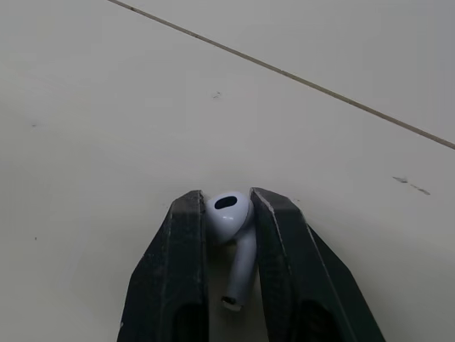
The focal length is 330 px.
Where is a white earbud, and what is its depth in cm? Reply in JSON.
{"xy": [230, 210], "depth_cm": 8.9}
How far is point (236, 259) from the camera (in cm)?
8.7
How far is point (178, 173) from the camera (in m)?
0.11
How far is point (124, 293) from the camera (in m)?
0.08
